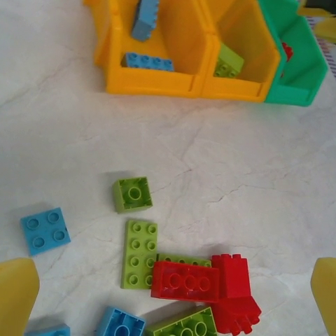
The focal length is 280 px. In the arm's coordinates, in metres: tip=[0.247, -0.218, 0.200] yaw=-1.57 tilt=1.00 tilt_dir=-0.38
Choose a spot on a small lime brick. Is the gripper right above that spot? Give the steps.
Small lime brick: at (132, 194)
Spot straight below the gripper: (71, 288)
Error right in the image ≈ 0.044 m
Error up in the image ≈ 0.088 m
Image right, in the arm's axes = (cos(yaw), sin(yaw)) = (cos(-1.57), sin(-1.57)) = (0.001, -1.000)
Image up, in the arm's axes = (-sin(yaw), cos(yaw)) = (1.000, 0.001)
Move = error right · image right + error up · image up = 0.044 · (0.001, -1.000) + 0.088 · (1.000, 0.001) = (0.088, -0.044) m
Target = tip + move = (0.247, -0.218) + (0.088, -0.044) = (0.335, -0.262) m
Distance to move = √(0.088² + (-0.044)²) = 0.098 m
Lined up (within 0.02 m)? 0.098 ≥ 0.02, so no
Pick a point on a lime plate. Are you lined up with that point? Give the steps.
Lime plate: at (140, 253)
Spot straight below the gripper: (71, 288)
Error right in the image ≈ 0.058 m
Error up in the image ≈ 0.032 m
Image right, in the arm's axes = (cos(yaw), sin(yaw)) = (cos(-1.57), sin(-1.57)) = (0.001, -1.000)
Image up, in the arm's axes = (-sin(yaw), cos(yaw)) = (1.000, 0.001)
Move = error right · image right + error up · image up = 0.058 · (0.001, -1.000) + 0.032 · (1.000, 0.001) = (0.032, -0.058) m
Target = tip + move = (0.247, -0.218) + (0.032, -0.058) = (0.279, -0.276) m
Distance to move = √(0.032² + (-0.058)²) = 0.066 m
Lined up (within 0.02 m)? 0.066 ≥ 0.02, so no
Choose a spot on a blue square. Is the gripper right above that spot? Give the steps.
Blue square: at (44, 230)
Spot straight below the gripper: (71, 288)
Error right in the image ≈ -0.031 m
Error up in the image ≈ 0.043 m
Image right, in the arm's axes = (cos(yaw), sin(yaw)) = (cos(-1.57), sin(-1.57)) = (0.001, -1.000)
Image up, in the arm's axes = (-sin(yaw), cos(yaw)) = (1.000, 0.001)
Move = error right · image right + error up · image up = -0.031 · (0.001, -1.000) + 0.043 · (1.000, 0.001) = (0.043, 0.031) m
Target = tip + move = (0.247, -0.218) + (0.043, 0.031) = (0.290, -0.187) m
Distance to move = √(0.043² + 0.031²) = 0.053 m
Lined up (within 0.02 m)? 0.053 ≥ 0.02, so no
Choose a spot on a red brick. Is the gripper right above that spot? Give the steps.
Red brick: at (185, 280)
Spot straight below the gripper: (71, 288)
Error right in the image ≈ 0.098 m
Error up in the image ≈ 0.007 m
Image right, in the arm's axes = (cos(yaw), sin(yaw)) = (cos(-1.57), sin(-1.57)) = (0.001, -1.000)
Image up, in the arm's axes = (-sin(yaw), cos(yaw)) = (1.000, 0.001)
Move = error right · image right + error up · image up = 0.098 · (0.001, -1.000) + 0.007 · (1.000, 0.001) = (0.007, -0.098) m
Target = tip + move = (0.247, -0.218) + (0.007, -0.098) = (0.254, -0.316) m
Distance to move = √(0.007² + (-0.098)²) = 0.098 m
Lined up (within 0.02 m)? 0.098 ≥ 0.02, so no
